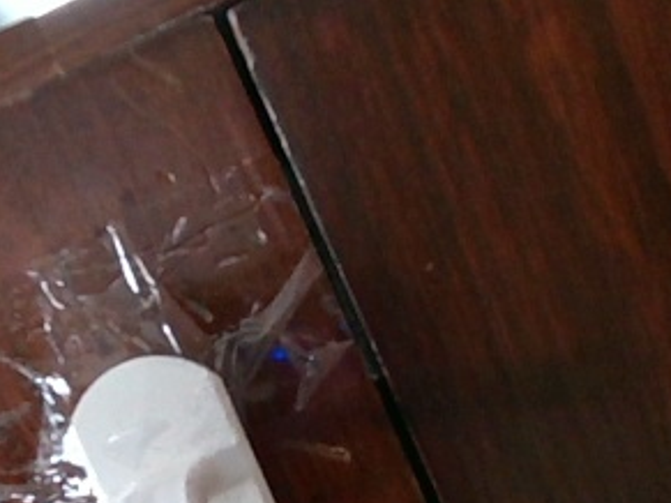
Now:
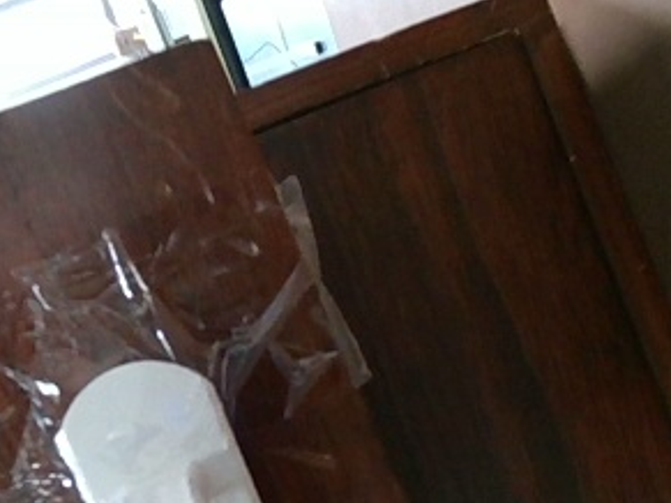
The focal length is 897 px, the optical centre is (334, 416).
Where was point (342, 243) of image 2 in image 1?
[436, 160]
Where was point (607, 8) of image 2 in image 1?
out of view
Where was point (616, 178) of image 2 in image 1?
out of view
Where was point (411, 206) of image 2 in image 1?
[551, 94]
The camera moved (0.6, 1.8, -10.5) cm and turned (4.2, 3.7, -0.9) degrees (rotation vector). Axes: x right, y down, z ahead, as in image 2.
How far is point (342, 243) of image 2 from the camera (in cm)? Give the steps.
In image 1: (436, 160)
Lens distortion: small
Without the rotation = (436, 160) rotated by (-4.2, -3.7, 0.9) degrees = (380, 232)
Shift in x = 380 - 342 = 38 px
Pixels from centre = 380 - 334 = 46 px
Depth = (focal length * move right - pixels from centre * move ahead) / shift = (897 * 0.6 - 46 * (-10.5)) / 38 = (538.2 - (-483)) / 38 = 1021.2 / 38 = 26.9 cm
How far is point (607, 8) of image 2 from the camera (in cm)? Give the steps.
In image 1: out of view, so can't triangulate
Depth ~ 25.5 cm
